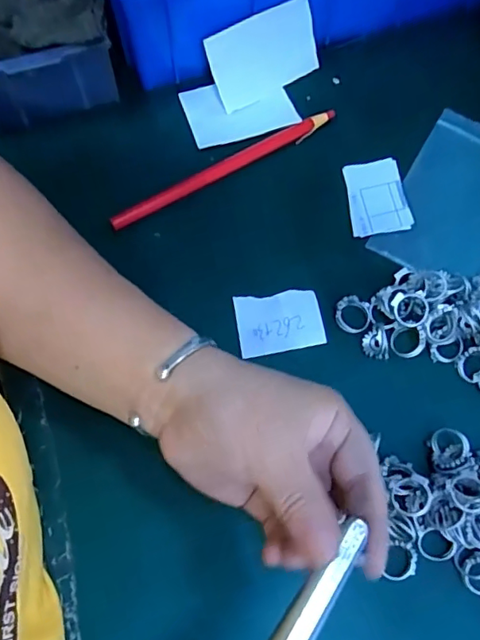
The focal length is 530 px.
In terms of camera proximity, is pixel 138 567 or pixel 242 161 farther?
pixel 242 161

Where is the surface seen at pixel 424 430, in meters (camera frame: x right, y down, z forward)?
(0.110, 0.066, 0.305)

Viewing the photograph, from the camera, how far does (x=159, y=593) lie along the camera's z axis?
26.9 cm

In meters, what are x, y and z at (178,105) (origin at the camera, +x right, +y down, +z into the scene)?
(-0.043, -0.147, 0.388)

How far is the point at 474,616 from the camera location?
0.270 metres

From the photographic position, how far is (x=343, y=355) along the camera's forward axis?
0.322 metres

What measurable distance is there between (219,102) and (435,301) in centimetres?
20.3

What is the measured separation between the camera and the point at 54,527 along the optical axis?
281 mm

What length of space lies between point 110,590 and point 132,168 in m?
0.264

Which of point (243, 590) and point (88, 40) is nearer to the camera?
point (243, 590)

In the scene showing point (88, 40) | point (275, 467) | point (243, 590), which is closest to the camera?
point (275, 467)

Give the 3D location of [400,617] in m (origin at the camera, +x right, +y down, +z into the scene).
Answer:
(0.089, 0.164, 0.272)

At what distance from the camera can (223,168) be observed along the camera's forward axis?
1.192 feet

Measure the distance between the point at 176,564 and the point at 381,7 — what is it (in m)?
0.393

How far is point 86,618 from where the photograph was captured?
264 millimetres

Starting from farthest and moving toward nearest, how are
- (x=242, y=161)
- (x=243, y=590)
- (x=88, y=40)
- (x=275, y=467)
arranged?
(x=242, y=161)
(x=88, y=40)
(x=243, y=590)
(x=275, y=467)

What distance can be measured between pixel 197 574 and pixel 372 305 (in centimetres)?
19.0

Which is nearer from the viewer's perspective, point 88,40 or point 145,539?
point 145,539

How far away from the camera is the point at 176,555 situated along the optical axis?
0.279 meters

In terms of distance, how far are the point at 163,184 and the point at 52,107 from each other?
0.091m

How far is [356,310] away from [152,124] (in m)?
0.193

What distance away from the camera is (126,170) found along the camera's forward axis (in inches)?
14.47

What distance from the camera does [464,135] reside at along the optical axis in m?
0.379
